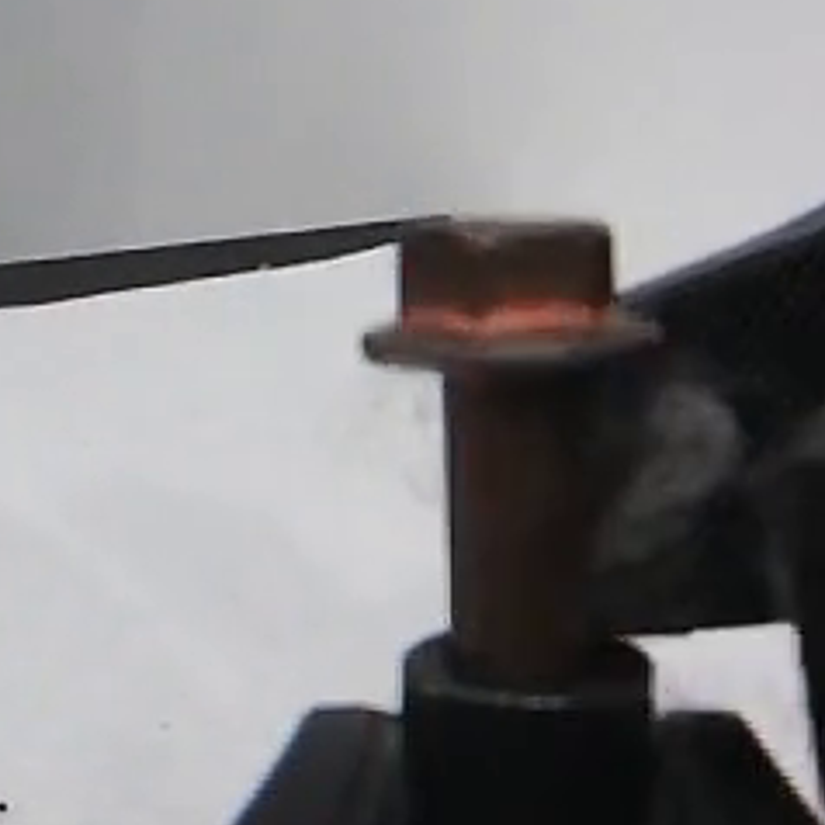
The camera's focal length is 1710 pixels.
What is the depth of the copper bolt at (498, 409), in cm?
11.1
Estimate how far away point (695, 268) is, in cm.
13.7
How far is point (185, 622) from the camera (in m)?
0.583
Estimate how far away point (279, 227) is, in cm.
104.3
